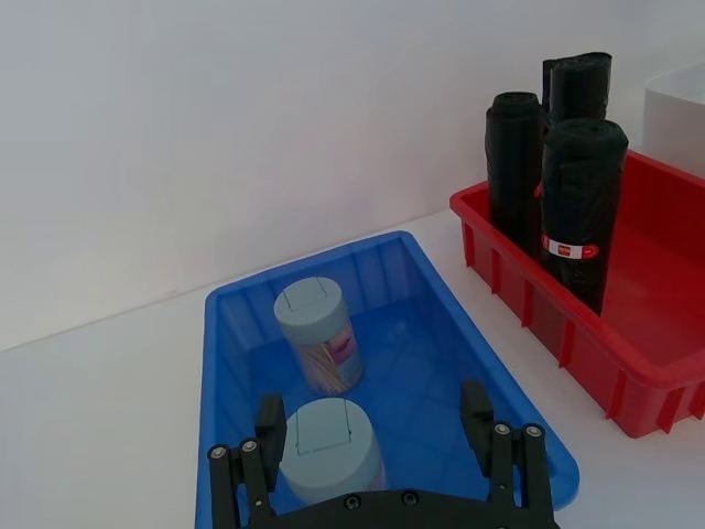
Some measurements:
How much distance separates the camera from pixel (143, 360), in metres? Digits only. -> 0.406
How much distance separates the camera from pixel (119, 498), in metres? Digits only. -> 0.299
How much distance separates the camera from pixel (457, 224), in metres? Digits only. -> 0.486
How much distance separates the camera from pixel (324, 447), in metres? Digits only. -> 0.204
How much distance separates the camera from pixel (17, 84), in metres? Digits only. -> 0.345
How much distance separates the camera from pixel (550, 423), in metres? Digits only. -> 0.280
